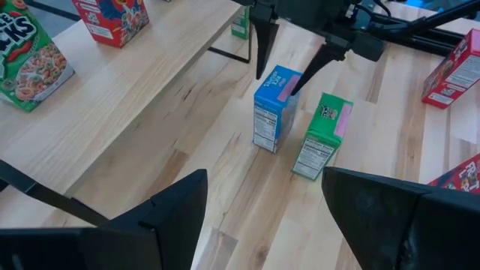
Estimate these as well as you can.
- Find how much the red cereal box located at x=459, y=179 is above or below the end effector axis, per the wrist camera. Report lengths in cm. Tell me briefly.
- 9.7 cm down.
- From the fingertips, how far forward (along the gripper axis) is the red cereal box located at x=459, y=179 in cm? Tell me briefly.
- Roughly 16.9 cm ahead of the tips.
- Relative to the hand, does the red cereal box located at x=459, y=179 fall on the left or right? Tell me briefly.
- Right, that's it.
